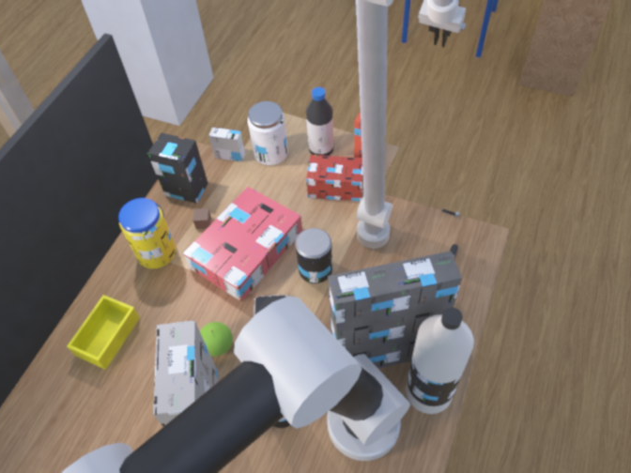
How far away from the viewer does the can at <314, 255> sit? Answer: 4.0 ft
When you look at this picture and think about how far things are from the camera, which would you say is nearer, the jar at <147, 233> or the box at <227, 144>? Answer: The jar
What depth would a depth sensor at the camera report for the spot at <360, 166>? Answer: 4.6 ft
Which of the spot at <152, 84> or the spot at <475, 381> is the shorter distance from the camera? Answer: The spot at <475, 381>
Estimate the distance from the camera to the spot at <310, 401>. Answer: 2.1 ft
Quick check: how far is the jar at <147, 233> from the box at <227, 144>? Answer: 1.1 ft
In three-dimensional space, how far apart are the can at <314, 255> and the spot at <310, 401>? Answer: 1.9 ft
